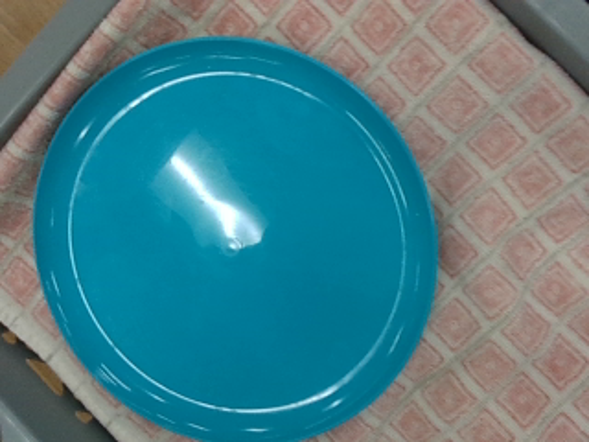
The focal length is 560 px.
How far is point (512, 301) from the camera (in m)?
0.236
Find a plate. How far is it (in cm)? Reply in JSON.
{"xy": [236, 242], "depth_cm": 24.7}
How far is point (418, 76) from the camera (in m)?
0.231
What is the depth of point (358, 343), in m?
0.245
